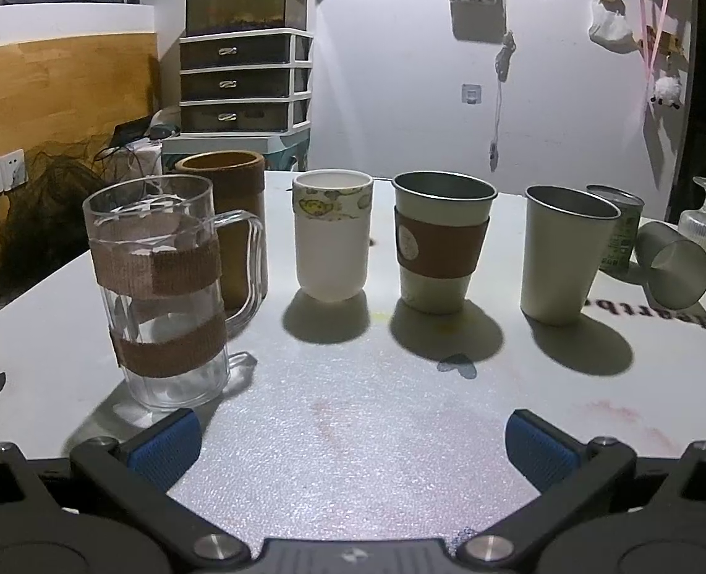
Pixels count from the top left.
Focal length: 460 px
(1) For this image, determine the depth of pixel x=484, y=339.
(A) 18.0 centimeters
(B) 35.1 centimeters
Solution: B
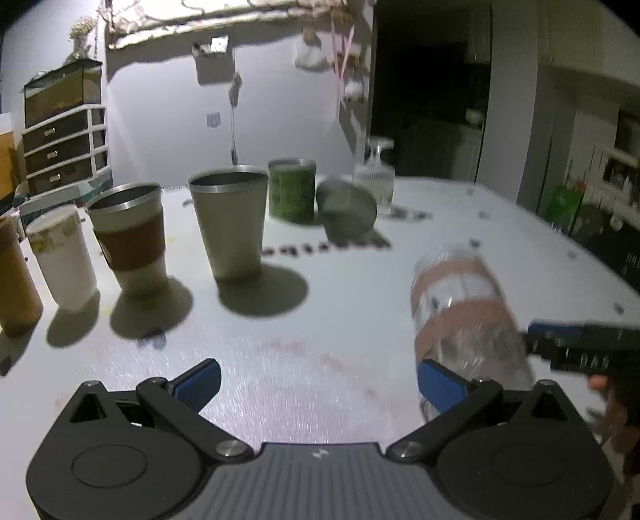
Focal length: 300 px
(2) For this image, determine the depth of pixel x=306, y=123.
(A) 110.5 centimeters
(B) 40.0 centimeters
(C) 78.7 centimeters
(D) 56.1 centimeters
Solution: A
